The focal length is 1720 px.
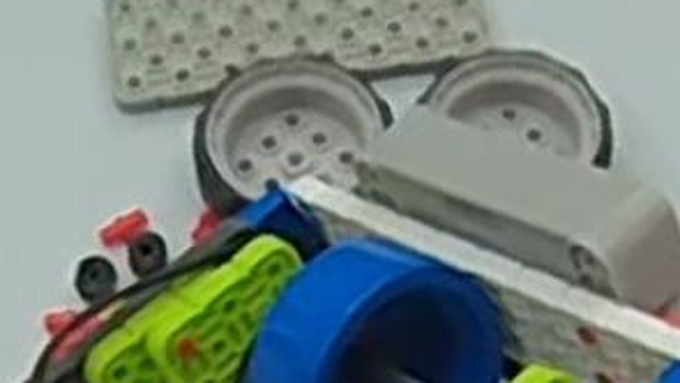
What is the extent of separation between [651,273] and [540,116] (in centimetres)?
12.5

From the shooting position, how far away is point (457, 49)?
452 millimetres

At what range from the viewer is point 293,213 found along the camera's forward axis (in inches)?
15.16

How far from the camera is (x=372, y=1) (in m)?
0.462

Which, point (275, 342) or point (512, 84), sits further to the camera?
point (512, 84)

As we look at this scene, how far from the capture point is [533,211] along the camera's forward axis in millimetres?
327

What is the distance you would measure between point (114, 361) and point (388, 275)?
2.55 inches

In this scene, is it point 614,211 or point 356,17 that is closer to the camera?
point 614,211

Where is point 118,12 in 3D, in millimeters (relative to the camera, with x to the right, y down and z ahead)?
(-59, -48, 461)

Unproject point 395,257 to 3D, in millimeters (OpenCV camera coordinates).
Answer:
(11, 13, 337)

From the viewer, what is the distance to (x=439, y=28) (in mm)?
456

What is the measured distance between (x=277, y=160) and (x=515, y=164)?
0.363 ft

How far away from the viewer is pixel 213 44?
0.455 metres

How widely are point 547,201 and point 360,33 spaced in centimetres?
14.2

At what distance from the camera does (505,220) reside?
0.337 meters

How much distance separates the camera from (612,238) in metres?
0.316

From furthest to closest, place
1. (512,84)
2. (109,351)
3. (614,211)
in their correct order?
1. (512,84)
2. (109,351)
3. (614,211)

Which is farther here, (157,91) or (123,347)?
(157,91)

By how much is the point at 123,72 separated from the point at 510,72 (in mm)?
101

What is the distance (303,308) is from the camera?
33.7 cm

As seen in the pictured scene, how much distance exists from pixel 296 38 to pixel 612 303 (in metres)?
0.161

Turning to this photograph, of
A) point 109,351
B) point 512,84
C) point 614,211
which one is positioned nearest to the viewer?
point 614,211

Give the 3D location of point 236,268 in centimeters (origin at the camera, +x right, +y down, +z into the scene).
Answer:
(-2.2, 1.6, 36.4)
